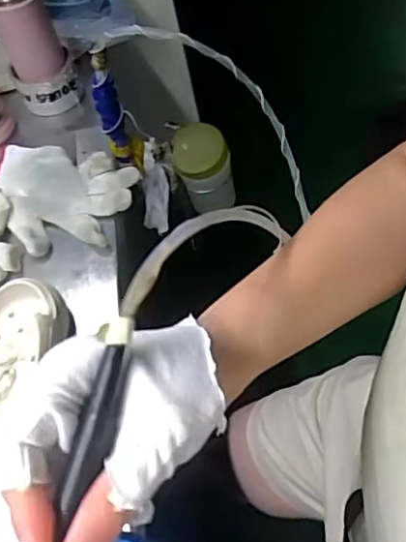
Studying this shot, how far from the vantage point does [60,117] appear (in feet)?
2.588

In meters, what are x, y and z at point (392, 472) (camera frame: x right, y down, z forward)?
(0.095, 0.099, 0.297)

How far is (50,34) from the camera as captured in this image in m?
0.720

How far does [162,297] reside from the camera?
2.961ft

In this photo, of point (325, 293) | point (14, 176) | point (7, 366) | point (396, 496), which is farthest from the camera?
point (14, 176)

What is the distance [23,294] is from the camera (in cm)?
60.6

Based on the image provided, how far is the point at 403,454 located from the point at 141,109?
984 mm

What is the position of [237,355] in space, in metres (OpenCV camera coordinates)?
(0.017, 0.039, 0.288)

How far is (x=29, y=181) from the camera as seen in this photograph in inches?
27.66

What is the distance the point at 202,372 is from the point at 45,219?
46.0cm

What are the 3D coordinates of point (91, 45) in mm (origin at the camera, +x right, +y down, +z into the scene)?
(-164, -331, 821)

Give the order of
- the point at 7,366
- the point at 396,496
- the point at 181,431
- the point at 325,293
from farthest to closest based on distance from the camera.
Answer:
the point at 7,366
the point at 325,293
the point at 396,496
the point at 181,431

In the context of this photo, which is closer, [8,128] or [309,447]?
[309,447]

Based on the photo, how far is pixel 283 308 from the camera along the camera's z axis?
12.12 inches

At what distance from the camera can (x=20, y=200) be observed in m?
0.705

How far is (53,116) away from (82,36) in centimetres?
12.6

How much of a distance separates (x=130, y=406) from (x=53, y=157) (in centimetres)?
51.0

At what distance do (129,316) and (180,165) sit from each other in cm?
51.2

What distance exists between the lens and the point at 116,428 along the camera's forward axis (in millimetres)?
254

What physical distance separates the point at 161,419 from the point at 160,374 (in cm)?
2.0

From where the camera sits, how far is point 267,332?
0.985 feet

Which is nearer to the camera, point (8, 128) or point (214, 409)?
point (214, 409)
